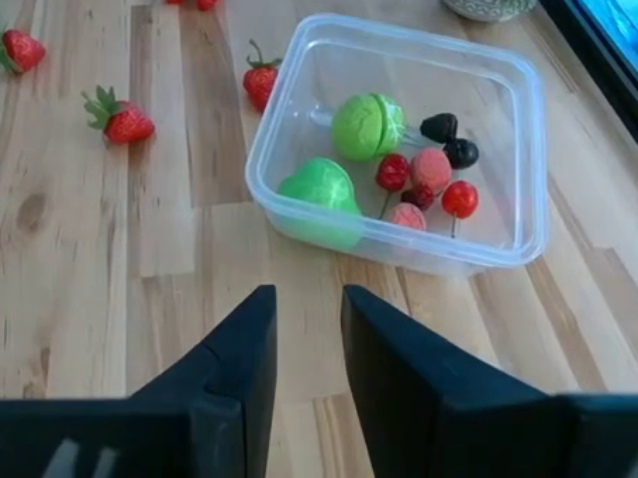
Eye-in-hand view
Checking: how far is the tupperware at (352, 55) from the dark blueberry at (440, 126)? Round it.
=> 9 cm or so.
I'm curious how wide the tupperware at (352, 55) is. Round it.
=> roughly 17 cm
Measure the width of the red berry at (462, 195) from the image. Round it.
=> I'd estimate 2 cm.
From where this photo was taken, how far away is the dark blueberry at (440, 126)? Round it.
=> Maybe 34 cm.
